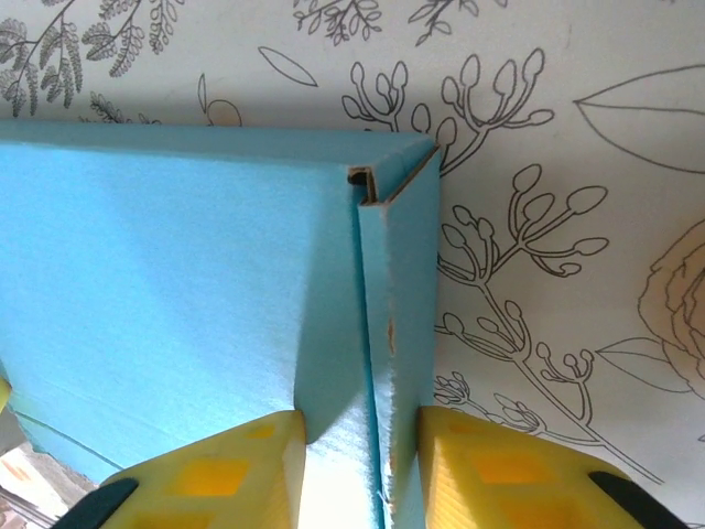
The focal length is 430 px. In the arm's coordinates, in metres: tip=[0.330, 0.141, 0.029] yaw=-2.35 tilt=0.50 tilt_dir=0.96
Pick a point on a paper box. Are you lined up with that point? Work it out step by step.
Paper box: at (204, 280)
Where the gripper would land: (361, 428)
Gap right in the picture ≈ -0.031 m
Gap up in the picture ≈ 0.033 m
Picture right, in the arm's axes = (cos(yaw), sin(yaw)) = (cos(-2.35), sin(-2.35)) = (-0.703, -0.711)
Picture up, in the arm's axes = (-sin(yaw), cos(yaw)) = (0.711, -0.703)
Move = gap right × picture right + gap up × picture up = -0.031 × (-0.703, -0.711) + 0.033 × (0.711, -0.703) = (0.045, -0.001) m
New position = tip + move = (0.330, 0.141) + (0.045, -0.001) = (0.375, 0.140) m
Length of the move = √(0.045² + (-0.001)²) = 0.045 m
Lined up (within 0.02 m)? 0.045 ≥ 0.02, so no
